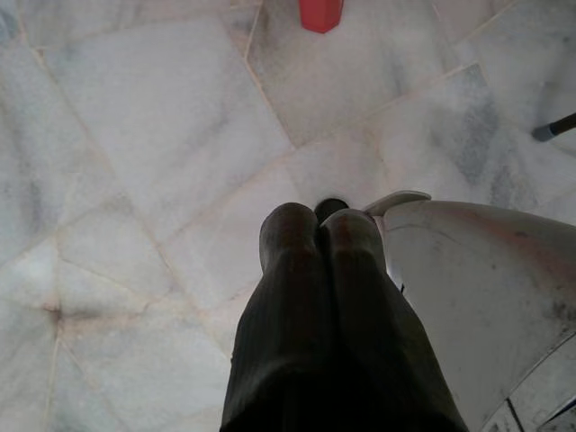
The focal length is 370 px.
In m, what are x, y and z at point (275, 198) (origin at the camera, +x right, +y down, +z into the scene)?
(-0.025, -0.027, 0.612)

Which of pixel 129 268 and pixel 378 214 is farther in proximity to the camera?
pixel 129 268

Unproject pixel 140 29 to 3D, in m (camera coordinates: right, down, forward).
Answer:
(-0.242, -0.300, 0.588)

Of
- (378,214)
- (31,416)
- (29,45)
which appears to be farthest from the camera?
(31,416)

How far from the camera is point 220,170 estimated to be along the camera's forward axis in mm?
610

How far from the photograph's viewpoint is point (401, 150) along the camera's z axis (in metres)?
0.61

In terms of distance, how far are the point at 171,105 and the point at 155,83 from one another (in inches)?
1.75

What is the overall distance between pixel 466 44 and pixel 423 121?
0.460ft

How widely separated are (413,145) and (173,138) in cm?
39.8

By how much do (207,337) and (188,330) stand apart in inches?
1.37

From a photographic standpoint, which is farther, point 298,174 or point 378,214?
point 298,174

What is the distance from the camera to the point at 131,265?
629 millimetres

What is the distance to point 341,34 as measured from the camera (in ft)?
1.93

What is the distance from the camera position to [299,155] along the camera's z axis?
1.987 ft

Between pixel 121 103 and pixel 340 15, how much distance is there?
0.38 metres

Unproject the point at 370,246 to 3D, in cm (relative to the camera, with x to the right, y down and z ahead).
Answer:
(1.7, 0.7, 7.7)

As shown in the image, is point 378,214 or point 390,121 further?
point 390,121

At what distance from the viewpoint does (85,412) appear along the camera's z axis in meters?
0.66

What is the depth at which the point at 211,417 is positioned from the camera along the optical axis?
0.66m

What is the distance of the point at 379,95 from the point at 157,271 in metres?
0.47

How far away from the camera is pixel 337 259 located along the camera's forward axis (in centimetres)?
7.2

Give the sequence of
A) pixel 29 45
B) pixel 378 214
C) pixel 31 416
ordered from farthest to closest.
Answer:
pixel 31 416
pixel 29 45
pixel 378 214

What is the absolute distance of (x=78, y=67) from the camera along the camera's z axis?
1.951 ft
